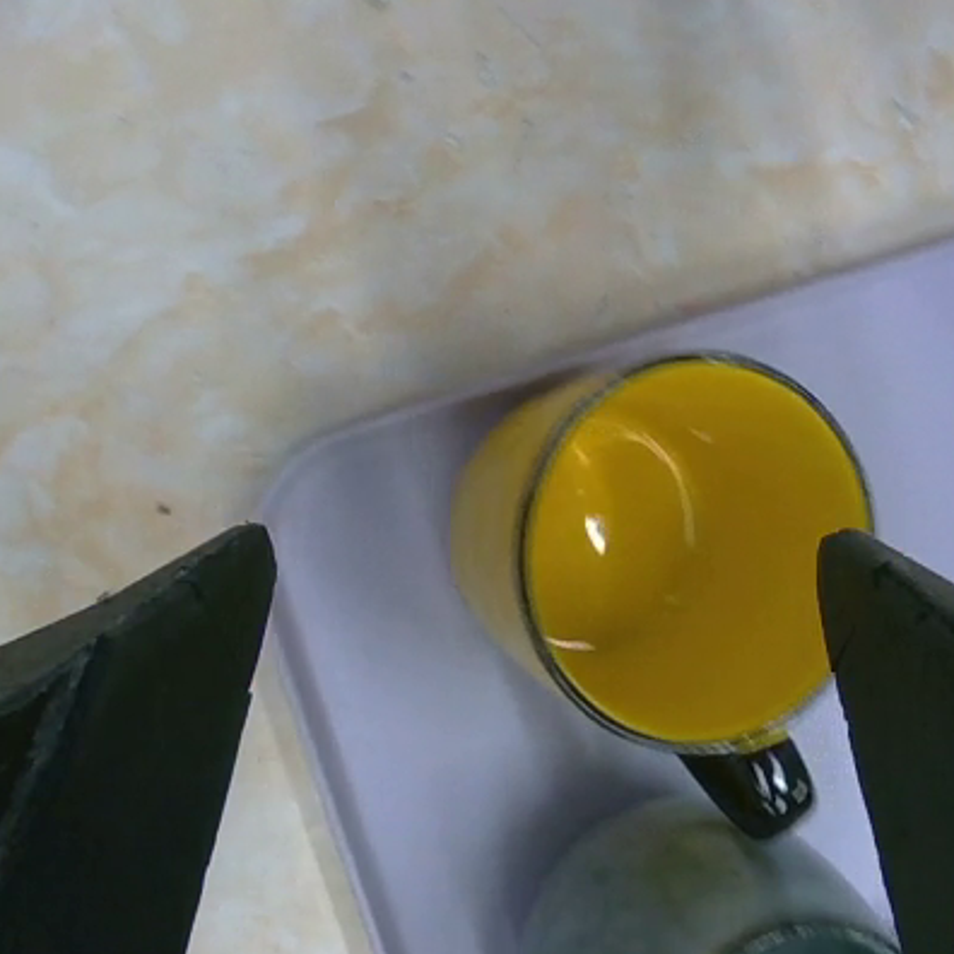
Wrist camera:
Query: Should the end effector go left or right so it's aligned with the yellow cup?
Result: right
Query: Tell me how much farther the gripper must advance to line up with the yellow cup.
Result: 8.4 centimetres
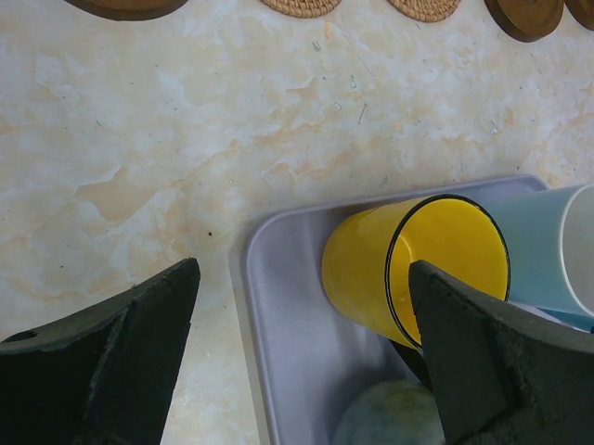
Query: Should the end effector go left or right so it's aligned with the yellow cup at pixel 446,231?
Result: right
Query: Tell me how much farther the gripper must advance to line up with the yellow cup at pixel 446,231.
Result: 6.5 centimetres
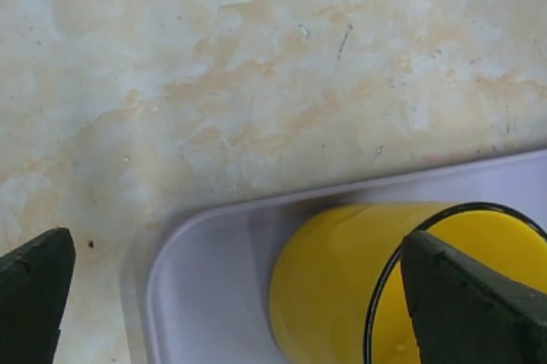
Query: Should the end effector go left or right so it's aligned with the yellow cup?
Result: right
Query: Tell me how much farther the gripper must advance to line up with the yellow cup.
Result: 2.1 centimetres
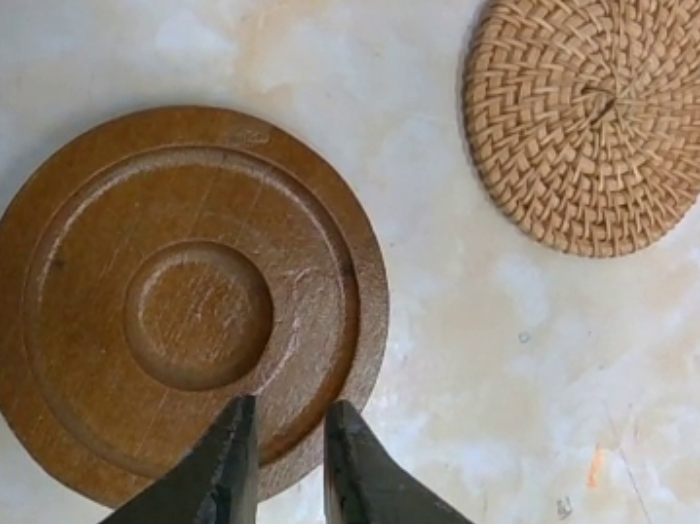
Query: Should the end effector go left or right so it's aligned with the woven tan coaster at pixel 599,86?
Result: right
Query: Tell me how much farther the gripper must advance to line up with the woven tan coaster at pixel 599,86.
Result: 12.8 centimetres
